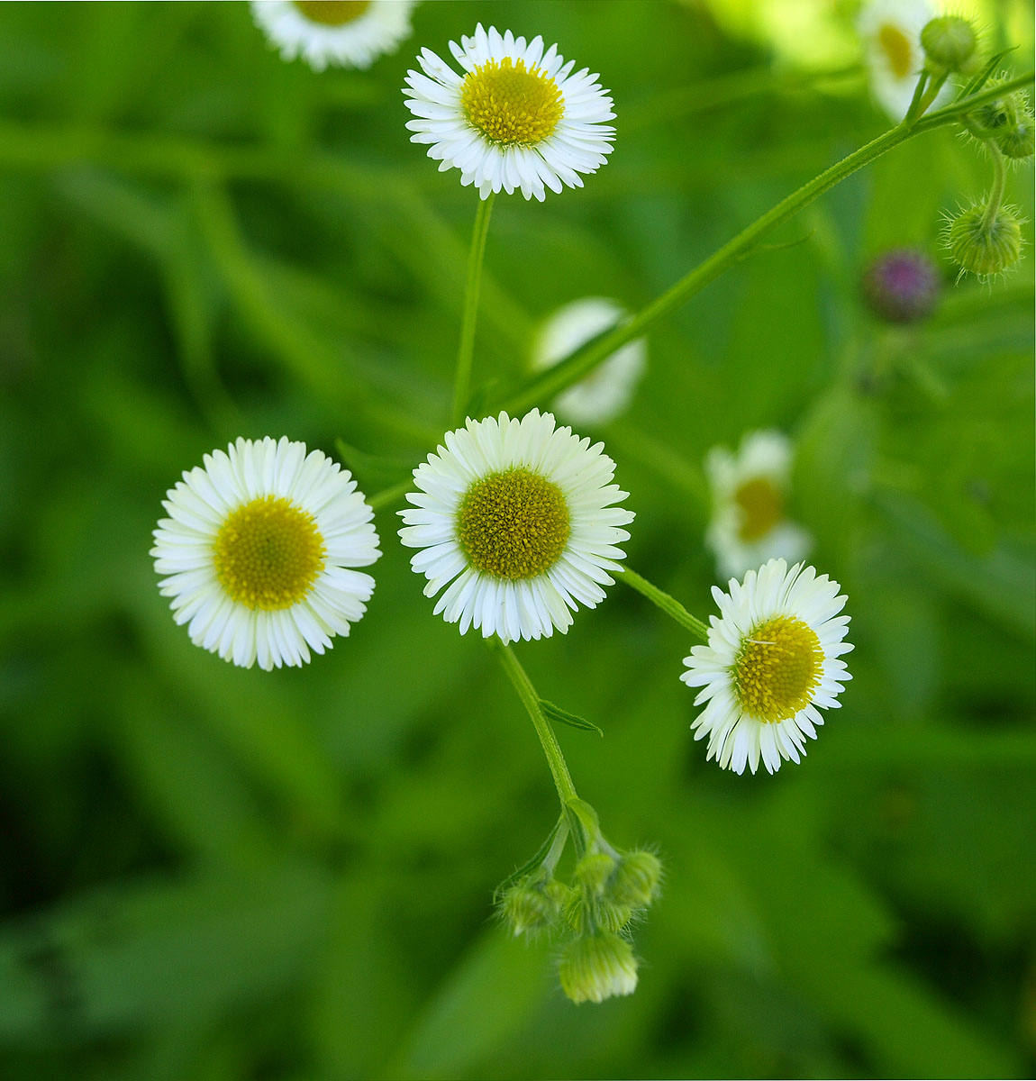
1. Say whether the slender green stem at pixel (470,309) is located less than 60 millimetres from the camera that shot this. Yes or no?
No
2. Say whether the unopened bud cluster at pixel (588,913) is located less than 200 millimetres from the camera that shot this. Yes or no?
Yes
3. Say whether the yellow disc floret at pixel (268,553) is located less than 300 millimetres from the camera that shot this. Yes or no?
Yes
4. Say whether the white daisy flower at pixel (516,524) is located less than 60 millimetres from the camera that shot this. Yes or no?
No
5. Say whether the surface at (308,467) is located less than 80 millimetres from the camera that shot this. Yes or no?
No
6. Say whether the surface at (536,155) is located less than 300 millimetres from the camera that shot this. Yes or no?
Yes
